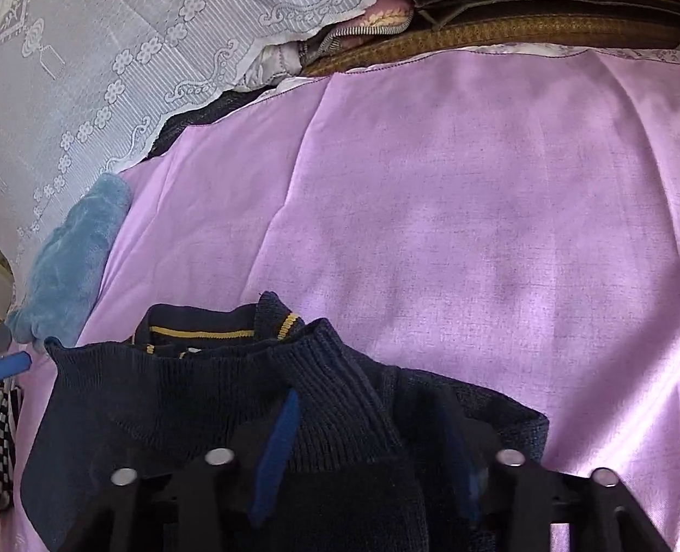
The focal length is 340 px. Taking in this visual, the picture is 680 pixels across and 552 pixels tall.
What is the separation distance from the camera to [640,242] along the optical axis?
4.56 inches

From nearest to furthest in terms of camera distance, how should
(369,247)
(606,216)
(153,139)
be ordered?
(606,216), (369,247), (153,139)

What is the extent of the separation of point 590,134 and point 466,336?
152mm

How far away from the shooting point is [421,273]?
0.167 metres

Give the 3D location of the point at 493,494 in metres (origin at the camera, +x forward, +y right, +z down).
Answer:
(0.059, 0.035, 0.050)

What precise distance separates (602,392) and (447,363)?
0.070 metres

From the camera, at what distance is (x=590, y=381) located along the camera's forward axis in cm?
10.2

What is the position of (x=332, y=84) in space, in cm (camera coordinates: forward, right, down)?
(29.4, -1.1, -19.0)

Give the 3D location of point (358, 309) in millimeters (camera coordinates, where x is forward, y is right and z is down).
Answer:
(175, 10, 18)

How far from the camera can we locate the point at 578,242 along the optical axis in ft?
0.438

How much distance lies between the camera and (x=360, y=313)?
172 mm

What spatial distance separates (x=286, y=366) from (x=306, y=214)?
0.133 metres

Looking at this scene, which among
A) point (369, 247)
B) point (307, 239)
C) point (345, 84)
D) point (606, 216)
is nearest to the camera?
point (606, 216)

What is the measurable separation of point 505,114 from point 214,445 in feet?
0.863

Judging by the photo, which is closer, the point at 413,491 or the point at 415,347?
the point at 413,491

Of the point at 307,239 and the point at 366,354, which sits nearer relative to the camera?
the point at 366,354

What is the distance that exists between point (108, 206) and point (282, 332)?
1.285ft

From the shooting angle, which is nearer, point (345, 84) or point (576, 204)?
point (576, 204)

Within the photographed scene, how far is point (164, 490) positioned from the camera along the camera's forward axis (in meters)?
0.064

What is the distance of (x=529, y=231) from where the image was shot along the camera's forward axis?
0.149m

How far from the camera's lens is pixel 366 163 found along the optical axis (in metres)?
0.230

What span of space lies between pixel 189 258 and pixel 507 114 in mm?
278

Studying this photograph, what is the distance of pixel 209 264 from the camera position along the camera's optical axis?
25.9 cm
